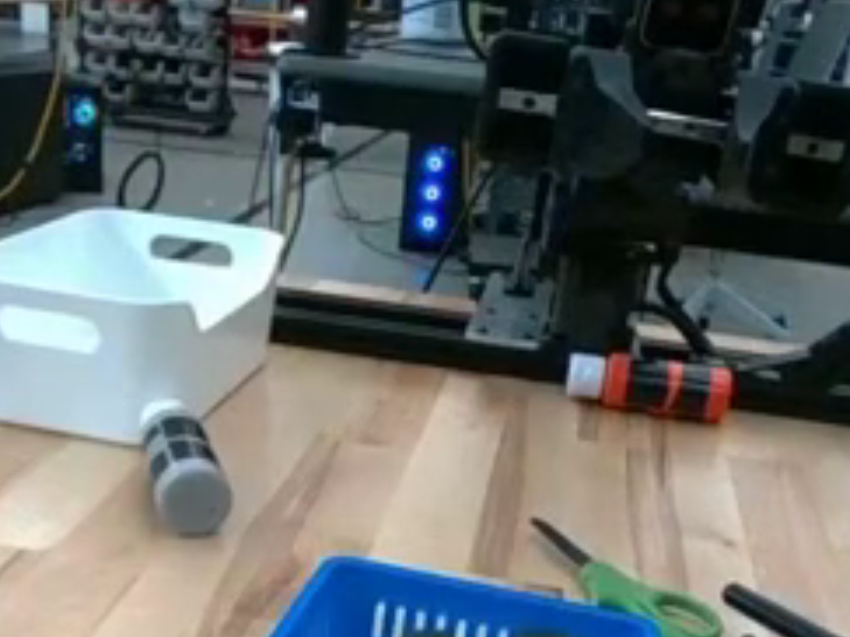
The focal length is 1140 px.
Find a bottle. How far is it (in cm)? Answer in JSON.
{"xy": [673, 390], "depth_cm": 70.8}
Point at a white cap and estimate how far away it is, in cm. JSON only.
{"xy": [589, 365], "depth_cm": 71.5}
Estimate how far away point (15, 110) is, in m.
4.524
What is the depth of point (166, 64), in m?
4.813
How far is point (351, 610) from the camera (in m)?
0.382
